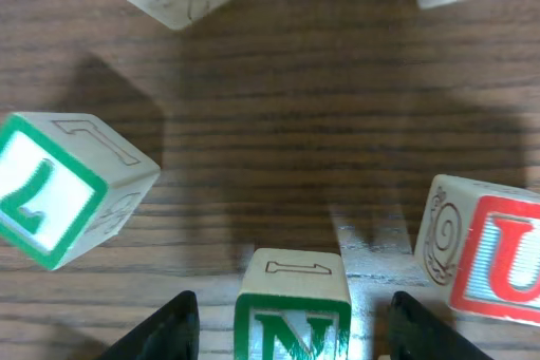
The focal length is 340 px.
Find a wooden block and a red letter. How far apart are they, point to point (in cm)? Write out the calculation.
Wooden block: at (293, 304), depth ≈ 8.5 cm
Red letter: at (514, 227), depth ≈ 7.9 cm
Gap across the image ≈ 5.5 cm
Depth gap = 8.5 - 7.9 = 0.6 cm
Distance = sqrt(gap across the image^2 + depth gap^2) = sqrt(5.5^2 + 0.6^2) = 5.5 cm
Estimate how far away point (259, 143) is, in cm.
10.8
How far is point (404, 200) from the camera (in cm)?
10.9
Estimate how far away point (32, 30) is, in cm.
10.6
